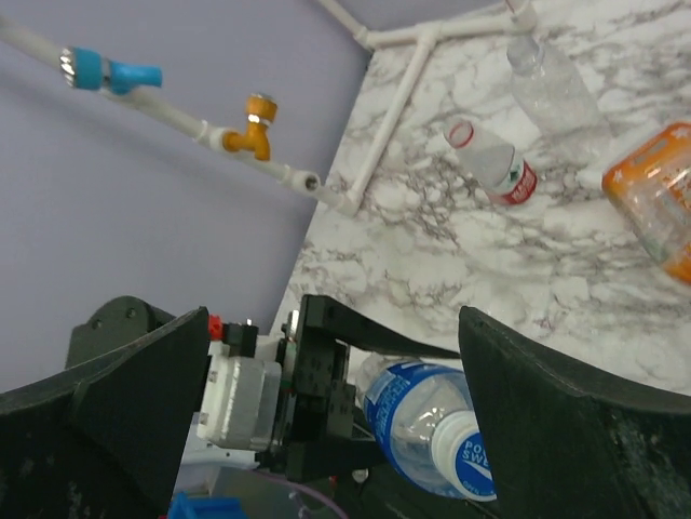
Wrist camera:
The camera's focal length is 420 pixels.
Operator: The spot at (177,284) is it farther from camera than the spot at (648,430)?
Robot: yes
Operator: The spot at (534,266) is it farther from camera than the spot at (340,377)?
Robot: yes
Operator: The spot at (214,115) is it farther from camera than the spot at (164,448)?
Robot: yes
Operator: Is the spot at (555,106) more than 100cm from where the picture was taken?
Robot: no
